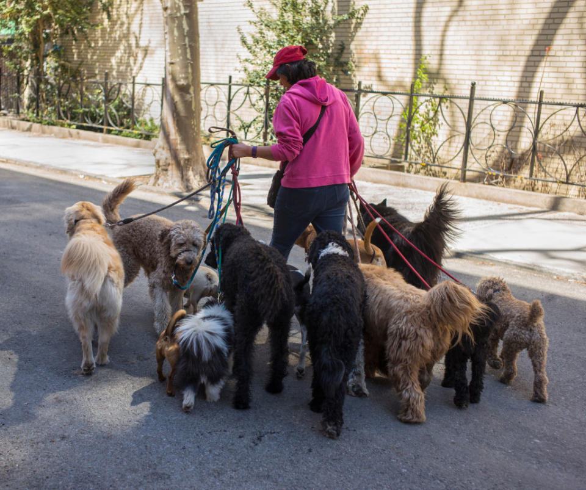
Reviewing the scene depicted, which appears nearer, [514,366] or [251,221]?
[514,366]

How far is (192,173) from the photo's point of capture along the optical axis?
1172 cm

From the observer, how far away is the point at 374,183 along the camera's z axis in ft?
43.1

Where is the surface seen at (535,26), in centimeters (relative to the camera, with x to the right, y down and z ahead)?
(542, -489, 1274)

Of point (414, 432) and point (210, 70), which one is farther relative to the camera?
point (210, 70)

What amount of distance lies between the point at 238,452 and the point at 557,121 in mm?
11666

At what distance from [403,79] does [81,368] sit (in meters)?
13.0

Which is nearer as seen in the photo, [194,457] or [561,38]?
[194,457]

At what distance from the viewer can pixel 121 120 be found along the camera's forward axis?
66.8 ft

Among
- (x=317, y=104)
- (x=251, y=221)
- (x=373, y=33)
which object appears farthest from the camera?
(x=373, y=33)

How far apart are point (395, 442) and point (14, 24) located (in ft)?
74.3

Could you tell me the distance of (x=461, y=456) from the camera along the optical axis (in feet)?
11.3

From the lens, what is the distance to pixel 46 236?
25.2ft

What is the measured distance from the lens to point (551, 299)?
6.43 meters

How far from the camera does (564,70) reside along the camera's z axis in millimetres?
12422

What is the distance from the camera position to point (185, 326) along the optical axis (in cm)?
391

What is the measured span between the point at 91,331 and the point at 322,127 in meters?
2.29

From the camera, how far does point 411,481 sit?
317 cm

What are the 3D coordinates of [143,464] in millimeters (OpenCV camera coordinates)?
(-836, 1231, 3188)

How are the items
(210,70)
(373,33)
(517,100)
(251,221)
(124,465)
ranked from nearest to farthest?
1. (124,465)
2. (251,221)
3. (517,100)
4. (373,33)
5. (210,70)

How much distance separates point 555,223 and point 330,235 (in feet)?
23.3

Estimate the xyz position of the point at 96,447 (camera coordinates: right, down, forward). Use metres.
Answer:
(-1.15, 1.18, 3.32)

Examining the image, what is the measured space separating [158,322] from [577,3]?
458 inches
